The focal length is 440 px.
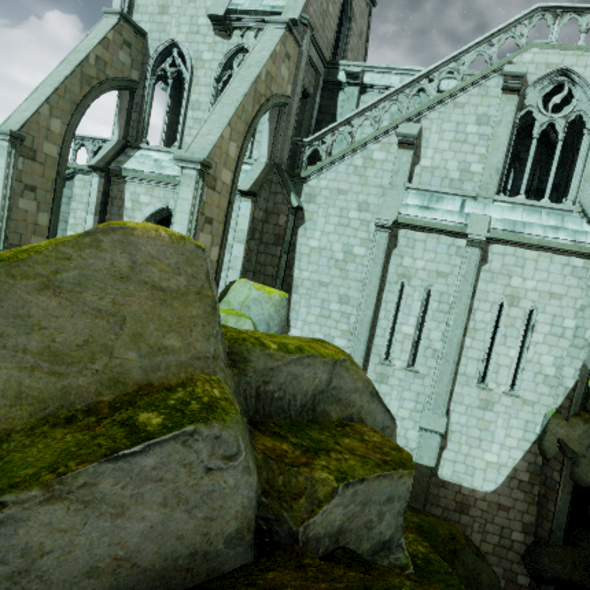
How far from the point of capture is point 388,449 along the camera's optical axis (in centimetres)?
684

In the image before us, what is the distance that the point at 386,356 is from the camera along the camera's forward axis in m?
16.6

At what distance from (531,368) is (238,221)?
11.6m

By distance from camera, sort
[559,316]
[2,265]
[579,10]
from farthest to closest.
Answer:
[579,10] → [559,316] → [2,265]

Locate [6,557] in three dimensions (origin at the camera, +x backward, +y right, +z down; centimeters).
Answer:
(-337, -218, 200)

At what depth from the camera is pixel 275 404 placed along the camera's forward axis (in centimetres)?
688

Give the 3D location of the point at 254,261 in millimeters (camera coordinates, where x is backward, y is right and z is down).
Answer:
(-17519, -1523, -1254)

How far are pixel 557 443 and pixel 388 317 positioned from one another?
686cm

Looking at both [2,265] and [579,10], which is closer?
[2,265]

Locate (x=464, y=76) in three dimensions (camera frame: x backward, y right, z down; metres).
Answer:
(-15.93, 6.11, -7.78)

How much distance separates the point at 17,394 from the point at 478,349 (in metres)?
13.5

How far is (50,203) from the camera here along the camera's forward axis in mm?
16998

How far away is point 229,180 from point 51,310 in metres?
10.4

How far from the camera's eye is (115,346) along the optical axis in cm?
507

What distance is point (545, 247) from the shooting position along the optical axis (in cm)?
1384

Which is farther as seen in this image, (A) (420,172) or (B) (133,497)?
(A) (420,172)

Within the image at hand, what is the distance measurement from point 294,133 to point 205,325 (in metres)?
14.4

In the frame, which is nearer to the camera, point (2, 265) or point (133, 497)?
point (133, 497)

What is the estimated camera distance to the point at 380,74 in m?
19.4

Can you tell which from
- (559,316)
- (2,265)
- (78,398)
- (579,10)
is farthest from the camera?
(579,10)

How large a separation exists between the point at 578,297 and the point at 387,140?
8.77m

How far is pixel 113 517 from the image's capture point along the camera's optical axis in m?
3.82

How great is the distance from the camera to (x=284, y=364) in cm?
700
